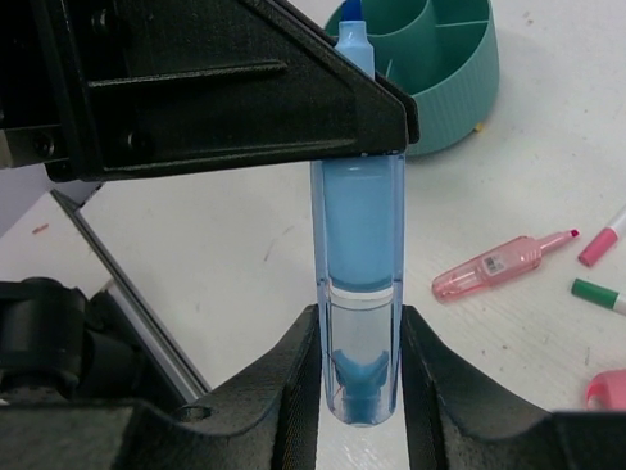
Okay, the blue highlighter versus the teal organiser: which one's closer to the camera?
The blue highlighter.
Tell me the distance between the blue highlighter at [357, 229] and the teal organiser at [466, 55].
33.0 cm.
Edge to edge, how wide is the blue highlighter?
2.2 cm.
